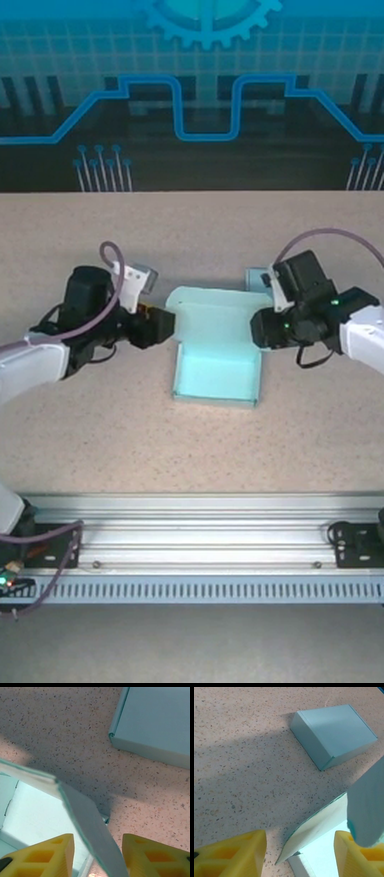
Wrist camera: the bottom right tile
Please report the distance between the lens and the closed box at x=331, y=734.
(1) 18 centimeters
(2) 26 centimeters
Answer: 2
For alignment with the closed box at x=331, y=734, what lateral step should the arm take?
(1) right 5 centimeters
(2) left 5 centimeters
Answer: 1
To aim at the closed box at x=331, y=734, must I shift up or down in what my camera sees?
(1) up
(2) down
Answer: 1
